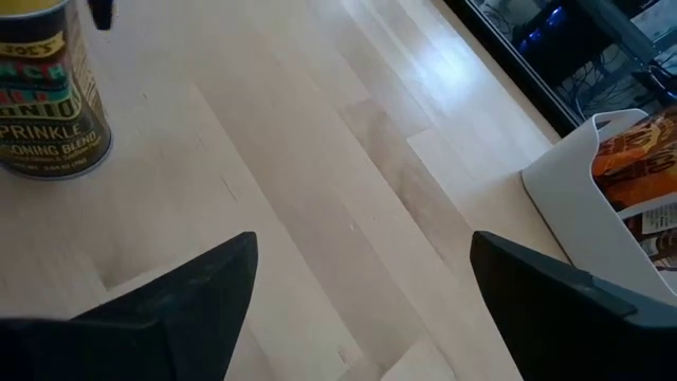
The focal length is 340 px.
forward reach from the jaw tips to the white plastic tray at [598, 242]: 16.6 centimeters
gripper advance to level with the brown packet at [633, 144]: 20.1 centimeters
the brown packet at [633, 144] lateral side relative to the gripper: right
the white plastic tray at [598, 242] horizontal side vs hand: right
